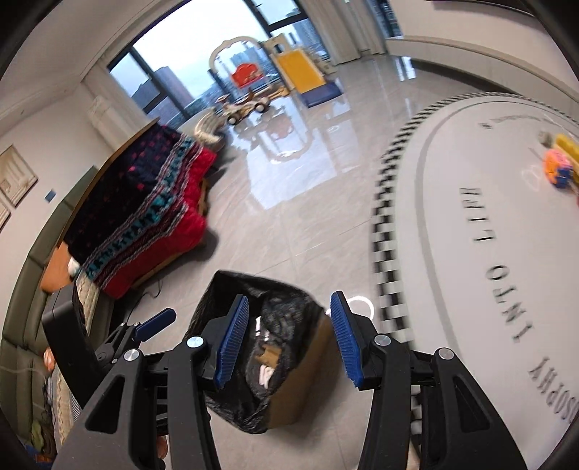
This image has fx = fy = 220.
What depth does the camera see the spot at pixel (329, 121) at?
The z-distance from the camera to the spot at pixel (329, 121) is 132.0 cm.
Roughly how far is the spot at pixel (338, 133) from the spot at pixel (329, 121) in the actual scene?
Taking depth into account, the spot at pixel (338, 133) and the spot at pixel (329, 121) are 23.5 cm apart.
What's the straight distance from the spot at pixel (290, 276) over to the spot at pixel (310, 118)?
The distance separating the spot at pixel (290, 276) and the spot at pixel (310, 118) is roughly 128.9 cm.
